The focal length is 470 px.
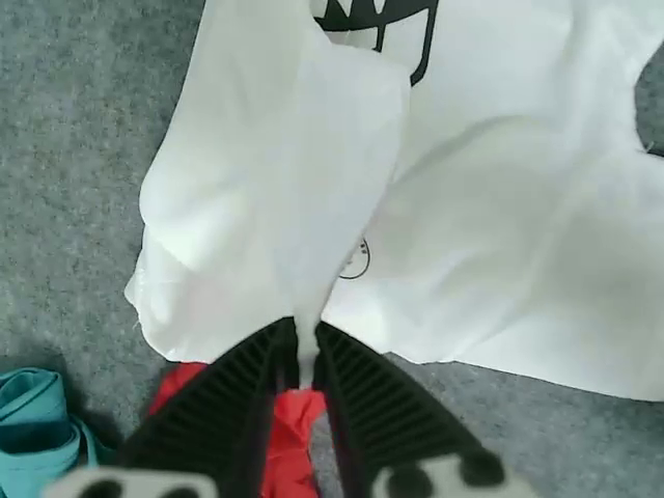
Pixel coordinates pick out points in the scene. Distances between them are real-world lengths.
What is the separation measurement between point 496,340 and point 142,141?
19.9cm

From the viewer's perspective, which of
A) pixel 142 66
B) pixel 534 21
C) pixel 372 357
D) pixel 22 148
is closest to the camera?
pixel 372 357

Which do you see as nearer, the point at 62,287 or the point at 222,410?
the point at 222,410

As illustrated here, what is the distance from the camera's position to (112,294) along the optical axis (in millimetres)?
262

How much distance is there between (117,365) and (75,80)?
15.8 cm

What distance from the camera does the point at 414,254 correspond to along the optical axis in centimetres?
22.2

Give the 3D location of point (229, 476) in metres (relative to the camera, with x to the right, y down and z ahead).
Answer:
(-0.017, 0.037, 0.077)

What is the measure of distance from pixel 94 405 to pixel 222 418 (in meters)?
0.238

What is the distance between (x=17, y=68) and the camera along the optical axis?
236 mm

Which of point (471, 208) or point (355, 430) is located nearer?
point (355, 430)

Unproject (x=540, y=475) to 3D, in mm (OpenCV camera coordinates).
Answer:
(108, 116, 241)

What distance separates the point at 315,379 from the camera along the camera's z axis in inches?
4.75

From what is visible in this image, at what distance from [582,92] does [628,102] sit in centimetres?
1.8

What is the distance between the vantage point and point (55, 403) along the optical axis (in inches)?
10.32

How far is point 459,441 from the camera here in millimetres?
83

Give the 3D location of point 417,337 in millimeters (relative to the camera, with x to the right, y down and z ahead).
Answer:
(43, 44, 234)

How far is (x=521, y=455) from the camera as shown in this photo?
24.1 cm

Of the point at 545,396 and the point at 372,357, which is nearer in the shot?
the point at 372,357

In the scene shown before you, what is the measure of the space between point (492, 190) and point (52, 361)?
269 mm

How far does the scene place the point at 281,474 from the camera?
243 mm

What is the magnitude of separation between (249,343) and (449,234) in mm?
129

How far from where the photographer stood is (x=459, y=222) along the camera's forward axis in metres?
0.214

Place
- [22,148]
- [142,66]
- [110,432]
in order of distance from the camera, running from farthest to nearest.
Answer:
[110,432]
[22,148]
[142,66]
